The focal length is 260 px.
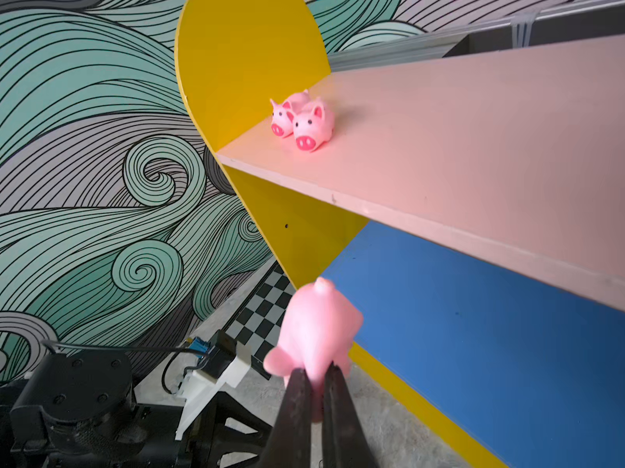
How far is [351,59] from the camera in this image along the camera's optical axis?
496 mm

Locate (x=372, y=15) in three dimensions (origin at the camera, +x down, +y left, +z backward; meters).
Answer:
(-0.340, -0.100, -0.434)

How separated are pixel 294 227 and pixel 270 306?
26.8cm

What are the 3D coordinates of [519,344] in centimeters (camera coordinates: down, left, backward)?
(11.6, -23.1, -29.6)

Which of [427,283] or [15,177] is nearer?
[427,283]

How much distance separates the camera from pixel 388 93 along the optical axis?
23.4 cm

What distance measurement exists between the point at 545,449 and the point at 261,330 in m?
0.460

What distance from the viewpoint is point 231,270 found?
76.6 centimetres

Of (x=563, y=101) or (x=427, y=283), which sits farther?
(x=427, y=283)

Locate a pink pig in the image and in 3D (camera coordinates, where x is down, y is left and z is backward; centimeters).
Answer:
(316, 324), at (3.1, -0.1, -9.7)

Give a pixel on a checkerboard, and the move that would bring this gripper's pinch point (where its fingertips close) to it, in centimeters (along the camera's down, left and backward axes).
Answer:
[263,316], offset (12.4, 11.0, -49.7)

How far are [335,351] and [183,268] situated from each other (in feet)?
2.232

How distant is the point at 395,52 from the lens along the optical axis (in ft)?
1.356

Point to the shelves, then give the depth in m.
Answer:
[308,234], 0.431 m

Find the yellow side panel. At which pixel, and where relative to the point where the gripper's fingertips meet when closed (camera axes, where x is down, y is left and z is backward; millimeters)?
(247, 61), offset (-228, 72, -192)

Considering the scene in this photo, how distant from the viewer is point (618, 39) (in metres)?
0.166

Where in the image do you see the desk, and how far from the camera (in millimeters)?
(388, 426), 409 millimeters

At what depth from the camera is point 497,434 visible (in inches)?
10.14

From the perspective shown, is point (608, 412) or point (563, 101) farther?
point (608, 412)

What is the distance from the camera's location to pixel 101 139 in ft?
1.704

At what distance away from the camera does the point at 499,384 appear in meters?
0.280

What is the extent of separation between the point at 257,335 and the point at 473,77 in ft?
1.767
